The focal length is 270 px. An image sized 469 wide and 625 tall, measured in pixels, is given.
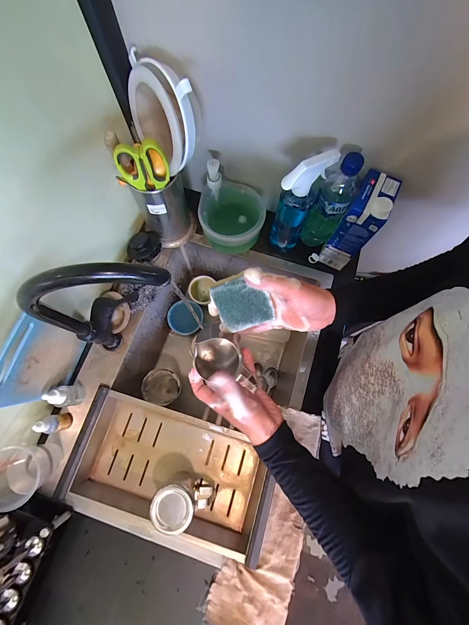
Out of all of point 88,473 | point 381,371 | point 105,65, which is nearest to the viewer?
point 381,371

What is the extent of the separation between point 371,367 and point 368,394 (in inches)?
1.39

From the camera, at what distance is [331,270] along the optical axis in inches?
24.06

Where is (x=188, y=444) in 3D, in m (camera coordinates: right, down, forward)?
(-0.096, 0.275, 0.554)

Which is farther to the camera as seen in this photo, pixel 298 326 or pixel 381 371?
pixel 298 326

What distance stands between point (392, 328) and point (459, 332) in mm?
92

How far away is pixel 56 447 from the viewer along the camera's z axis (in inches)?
20.04

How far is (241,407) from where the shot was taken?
344 millimetres

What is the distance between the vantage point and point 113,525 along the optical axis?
471 mm

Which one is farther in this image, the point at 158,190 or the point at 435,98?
the point at 158,190

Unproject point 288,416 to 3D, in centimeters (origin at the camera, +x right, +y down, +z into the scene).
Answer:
(10.6, 20.5, 52.4)

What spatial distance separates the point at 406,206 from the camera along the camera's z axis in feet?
1.760

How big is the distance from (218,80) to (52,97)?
271 millimetres

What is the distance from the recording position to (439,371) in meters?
0.244

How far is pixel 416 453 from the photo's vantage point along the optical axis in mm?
219

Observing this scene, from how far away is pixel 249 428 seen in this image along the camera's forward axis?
1.153 ft

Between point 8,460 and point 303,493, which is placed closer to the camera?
point 303,493

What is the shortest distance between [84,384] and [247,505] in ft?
1.323

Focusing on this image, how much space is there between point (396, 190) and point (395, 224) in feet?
0.512

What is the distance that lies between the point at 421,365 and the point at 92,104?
1.982 ft

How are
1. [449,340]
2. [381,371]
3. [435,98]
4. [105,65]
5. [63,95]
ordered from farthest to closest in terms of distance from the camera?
[63,95]
[105,65]
[435,98]
[381,371]
[449,340]

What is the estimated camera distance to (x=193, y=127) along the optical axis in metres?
0.401

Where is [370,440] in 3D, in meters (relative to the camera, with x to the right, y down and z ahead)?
(0.172, 0.161, 0.337)
